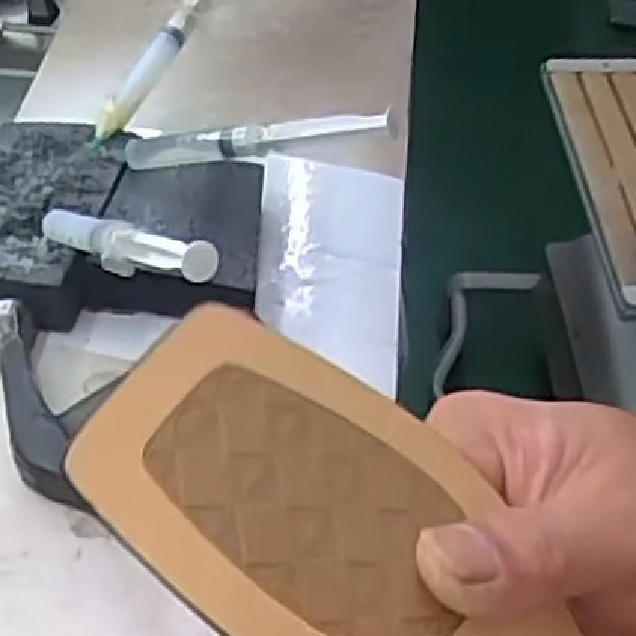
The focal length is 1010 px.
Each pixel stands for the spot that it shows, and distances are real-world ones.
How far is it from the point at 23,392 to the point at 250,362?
0.810 ft

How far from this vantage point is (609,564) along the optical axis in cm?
25.3

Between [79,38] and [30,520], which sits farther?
[79,38]

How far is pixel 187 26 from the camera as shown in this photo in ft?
1.902

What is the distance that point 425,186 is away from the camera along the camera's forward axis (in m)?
1.710

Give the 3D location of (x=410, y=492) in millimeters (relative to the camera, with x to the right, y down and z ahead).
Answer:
(22, 42, 254)

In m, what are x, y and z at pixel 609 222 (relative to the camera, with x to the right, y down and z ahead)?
(0.279, -0.093, 0.992)

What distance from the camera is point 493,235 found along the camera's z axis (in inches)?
68.84

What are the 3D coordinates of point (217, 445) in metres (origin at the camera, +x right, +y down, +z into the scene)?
(-0.023, 0.029, 0.231)

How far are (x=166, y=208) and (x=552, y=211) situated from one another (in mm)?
1347

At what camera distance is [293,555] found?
0.226 m

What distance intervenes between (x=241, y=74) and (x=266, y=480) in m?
0.481

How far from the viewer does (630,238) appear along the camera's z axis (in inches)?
38.61

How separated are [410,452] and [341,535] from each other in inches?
1.32

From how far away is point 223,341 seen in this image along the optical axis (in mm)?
246

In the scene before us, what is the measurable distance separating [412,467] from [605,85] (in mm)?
965

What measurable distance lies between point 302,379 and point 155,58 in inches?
14.63

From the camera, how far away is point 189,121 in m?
0.625

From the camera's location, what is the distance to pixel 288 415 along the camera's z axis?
9.64 inches
